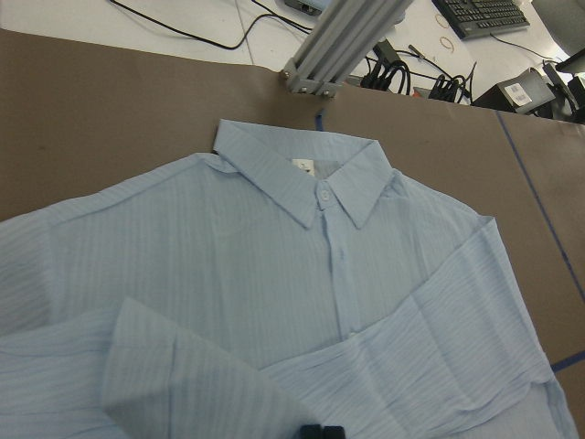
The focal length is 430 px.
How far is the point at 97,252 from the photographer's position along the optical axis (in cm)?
31.4

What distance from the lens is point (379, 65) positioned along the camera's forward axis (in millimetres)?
709

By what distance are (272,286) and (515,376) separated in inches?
11.97

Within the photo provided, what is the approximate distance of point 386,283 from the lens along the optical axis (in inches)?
17.30

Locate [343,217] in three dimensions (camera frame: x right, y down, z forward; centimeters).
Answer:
(5.3, -0.5, 45.0)

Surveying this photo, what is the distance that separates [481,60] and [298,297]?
0.92 metres

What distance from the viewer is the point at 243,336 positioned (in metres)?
0.34

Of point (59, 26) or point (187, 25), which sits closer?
point (59, 26)

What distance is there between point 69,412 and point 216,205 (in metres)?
0.19

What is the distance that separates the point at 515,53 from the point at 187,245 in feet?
3.86

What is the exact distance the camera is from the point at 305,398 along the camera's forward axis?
1.126ft

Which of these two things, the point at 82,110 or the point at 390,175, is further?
the point at 390,175

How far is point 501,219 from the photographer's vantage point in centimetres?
59.5

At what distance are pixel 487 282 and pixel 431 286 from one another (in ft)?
0.33

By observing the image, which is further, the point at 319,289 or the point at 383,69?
the point at 383,69

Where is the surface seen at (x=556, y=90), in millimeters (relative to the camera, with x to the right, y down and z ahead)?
(659, -331, 1061)

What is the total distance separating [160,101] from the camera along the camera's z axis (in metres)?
0.40

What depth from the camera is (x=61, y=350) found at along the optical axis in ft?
0.91

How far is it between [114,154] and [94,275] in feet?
0.35

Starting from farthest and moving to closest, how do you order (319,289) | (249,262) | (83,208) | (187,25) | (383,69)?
(383,69)
(187,25)
(319,289)
(249,262)
(83,208)

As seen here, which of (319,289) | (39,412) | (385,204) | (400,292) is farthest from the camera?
(385,204)

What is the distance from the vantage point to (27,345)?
269 millimetres

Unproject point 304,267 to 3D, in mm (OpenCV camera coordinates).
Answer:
(11, 43, 399)
